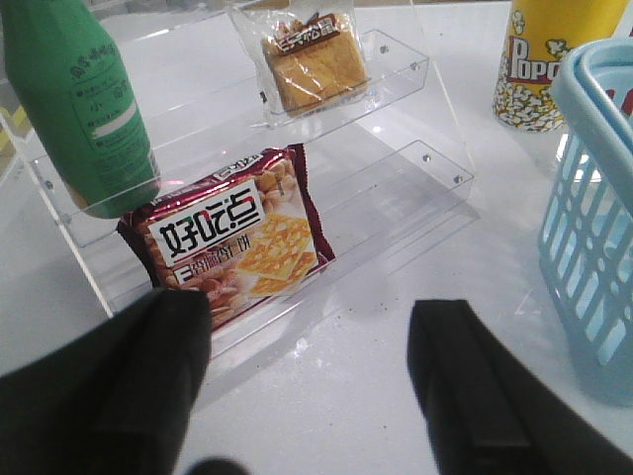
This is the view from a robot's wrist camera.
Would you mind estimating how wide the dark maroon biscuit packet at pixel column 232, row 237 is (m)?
The real width of the dark maroon biscuit packet at pixel column 232, row 237 is roughly 0.136 m.

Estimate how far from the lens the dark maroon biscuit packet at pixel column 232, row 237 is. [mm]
The distance between the lens and the dark maroon biscuit packet at pixel column 232, row 237 is 356 mm.

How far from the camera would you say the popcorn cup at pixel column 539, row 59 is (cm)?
The popcorn cup at pixel column 539, row 59 has a depth from the camera of 51.2 cm.

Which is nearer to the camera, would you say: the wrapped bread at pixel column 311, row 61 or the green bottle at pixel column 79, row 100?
Checking the wrapped bread at pixel column 311, row 61 against the green bottle at pixel column 79, row 100, the one with less depth is the green bottle.

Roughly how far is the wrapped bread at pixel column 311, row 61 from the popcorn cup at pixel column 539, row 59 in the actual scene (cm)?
Straight-line distance, the wrapped bread at pixel column 311, row 61 to the popcorn cup at pixel column 539, row 59: 26.2 cm.

